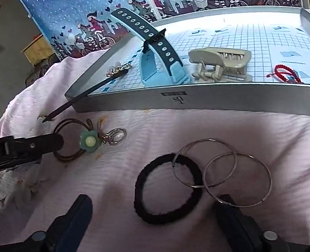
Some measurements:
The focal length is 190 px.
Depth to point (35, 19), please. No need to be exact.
I'd estimate 93 centimetres.
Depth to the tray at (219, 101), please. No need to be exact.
I'd estimate 15 centimetres.
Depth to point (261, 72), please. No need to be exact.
I'd estimate 17 centimetres.
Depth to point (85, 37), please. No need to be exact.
I'd estimate 99 centimetres.
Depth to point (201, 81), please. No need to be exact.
I'd estimate 17 centimetres.
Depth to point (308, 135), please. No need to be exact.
I'd estimate 10 centimetres.
